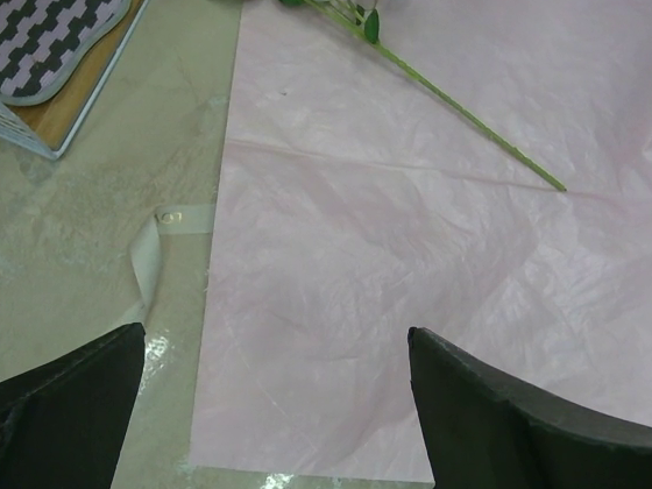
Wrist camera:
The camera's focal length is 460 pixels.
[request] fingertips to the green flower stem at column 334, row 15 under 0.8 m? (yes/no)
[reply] yes
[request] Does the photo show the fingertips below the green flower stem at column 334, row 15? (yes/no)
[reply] yes
